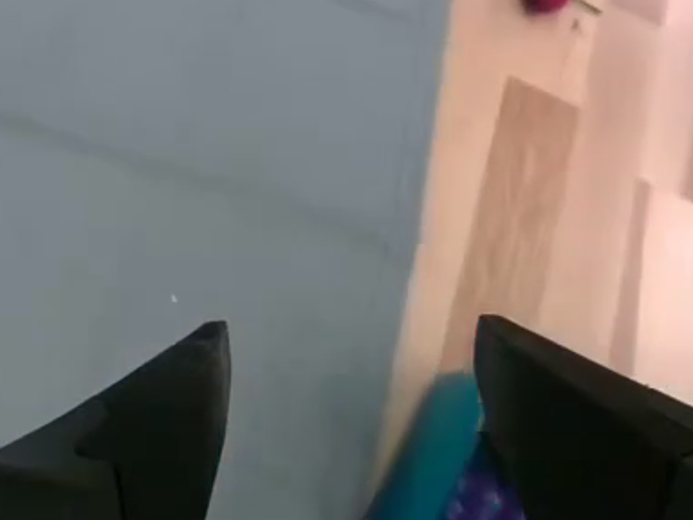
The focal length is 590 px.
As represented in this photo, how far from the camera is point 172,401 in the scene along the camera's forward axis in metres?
0.07

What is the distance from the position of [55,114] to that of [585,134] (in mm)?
273

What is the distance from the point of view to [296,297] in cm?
26.3

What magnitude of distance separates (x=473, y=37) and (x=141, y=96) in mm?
179

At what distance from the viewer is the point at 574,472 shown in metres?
0.08

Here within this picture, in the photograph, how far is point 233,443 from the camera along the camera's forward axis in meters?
0.24

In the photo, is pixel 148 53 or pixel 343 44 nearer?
pixel 148 53

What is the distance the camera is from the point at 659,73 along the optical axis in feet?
1.17

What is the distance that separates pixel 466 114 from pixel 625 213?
105 millimetres

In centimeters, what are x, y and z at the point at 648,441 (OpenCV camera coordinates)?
(3.2, 1.9, 6.5)

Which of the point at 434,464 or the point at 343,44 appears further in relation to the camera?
the point at 343,44

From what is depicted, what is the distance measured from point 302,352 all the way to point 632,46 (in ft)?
0.88

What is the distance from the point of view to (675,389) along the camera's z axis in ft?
1.06

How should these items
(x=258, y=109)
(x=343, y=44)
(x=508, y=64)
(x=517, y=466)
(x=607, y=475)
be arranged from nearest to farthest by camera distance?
(x=607, y=475) → (x=517, y=466) → (x=258, y=109) → (x=343, y=44) → (x=508, y=64)

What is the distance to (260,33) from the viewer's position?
27.8 cm

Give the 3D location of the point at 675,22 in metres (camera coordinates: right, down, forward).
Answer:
(0.200, -0.145, 0.368)

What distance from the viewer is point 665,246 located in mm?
337

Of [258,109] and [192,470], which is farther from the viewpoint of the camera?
[258,109]

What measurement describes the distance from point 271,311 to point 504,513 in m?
0.12

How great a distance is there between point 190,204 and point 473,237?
140 millimetres

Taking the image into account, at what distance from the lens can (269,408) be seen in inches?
9.90

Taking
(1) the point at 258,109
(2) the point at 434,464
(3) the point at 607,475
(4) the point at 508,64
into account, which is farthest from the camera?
(4) the point at 508,64

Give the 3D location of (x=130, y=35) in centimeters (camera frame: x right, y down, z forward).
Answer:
(-9.9, -10.3, 25.6)
